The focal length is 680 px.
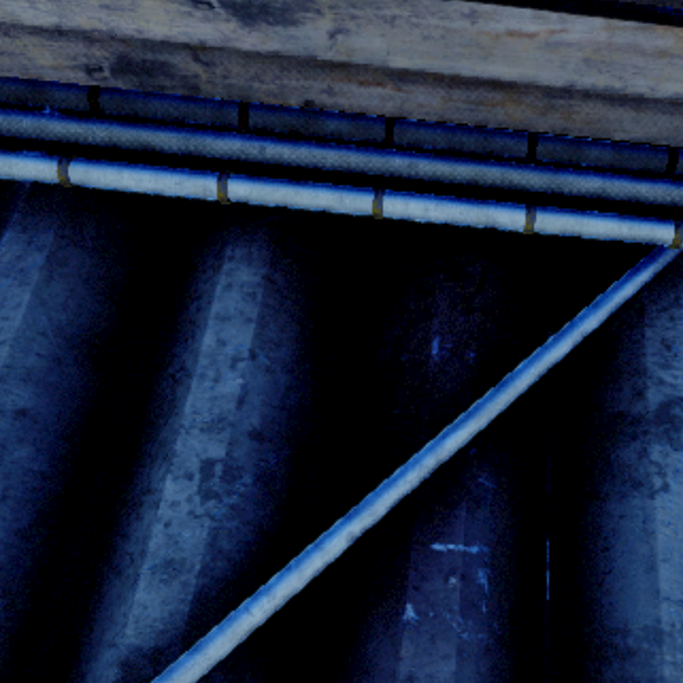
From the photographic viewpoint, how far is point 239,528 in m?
1.45

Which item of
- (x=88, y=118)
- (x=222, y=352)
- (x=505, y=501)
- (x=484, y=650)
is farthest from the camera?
(x=88, y=118)

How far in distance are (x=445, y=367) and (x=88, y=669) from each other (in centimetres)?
89

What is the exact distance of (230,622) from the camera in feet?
4.13

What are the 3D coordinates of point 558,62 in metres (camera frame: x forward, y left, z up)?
(1.28, -0.43, 0.55)

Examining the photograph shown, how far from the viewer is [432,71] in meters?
1.37

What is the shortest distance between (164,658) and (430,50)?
124cm

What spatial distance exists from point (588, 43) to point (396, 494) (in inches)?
37.0

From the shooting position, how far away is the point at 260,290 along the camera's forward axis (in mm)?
1635

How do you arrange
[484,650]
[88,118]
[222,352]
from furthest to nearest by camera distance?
[88,118] → [222,352] → [484,650]

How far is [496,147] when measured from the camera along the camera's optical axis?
5.31ft

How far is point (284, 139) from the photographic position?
165cm

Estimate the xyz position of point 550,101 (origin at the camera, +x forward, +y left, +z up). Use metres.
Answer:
(1.42, -0.46, 0.53)

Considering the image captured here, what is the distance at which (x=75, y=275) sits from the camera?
1.75 m

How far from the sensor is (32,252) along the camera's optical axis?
1.73m

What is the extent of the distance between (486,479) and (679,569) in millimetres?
430

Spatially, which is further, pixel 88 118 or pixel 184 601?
pixel 88 118

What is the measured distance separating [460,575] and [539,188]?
35.3 inches

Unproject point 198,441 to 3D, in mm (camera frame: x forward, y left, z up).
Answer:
(1489, 276, -205)

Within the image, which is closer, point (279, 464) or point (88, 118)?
point (279, 464)

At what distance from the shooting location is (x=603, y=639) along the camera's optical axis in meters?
1.31

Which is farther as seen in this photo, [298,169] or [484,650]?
[298,169]

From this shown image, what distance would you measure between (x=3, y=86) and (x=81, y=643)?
1.27 m
